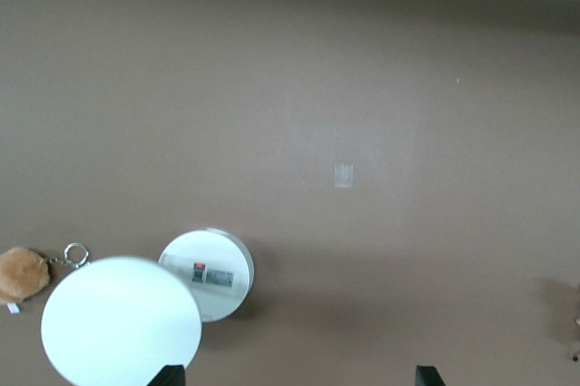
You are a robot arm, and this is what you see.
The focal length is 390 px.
<question>How much space is there between your fingertips and the white round stand at pixel <122, 318>, in mm? Use a full sentence.</question>
<answer>The separation between the fingertips and the white round stand at pixel <122, 318> measures 207 millimeters.</answer>
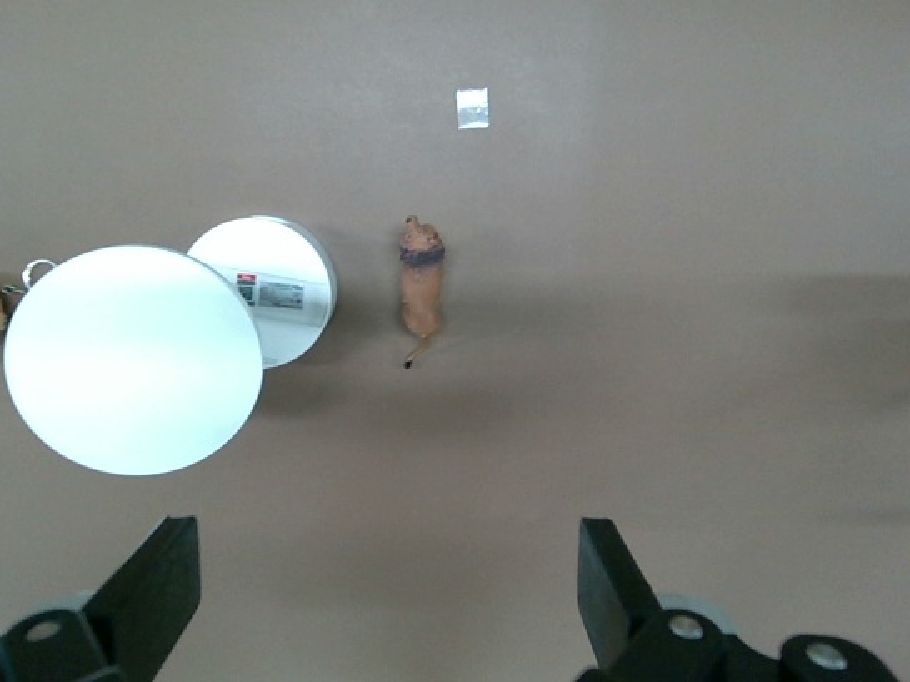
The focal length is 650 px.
<question>How much space is there between your fingertips and the white round stand at pixel <265, 255>, in mm? Use a full sentence.</question>
<answer>The separation between the fingertips and the white round stand at pixel <265, 255> measures 359 millimeters.</answer>
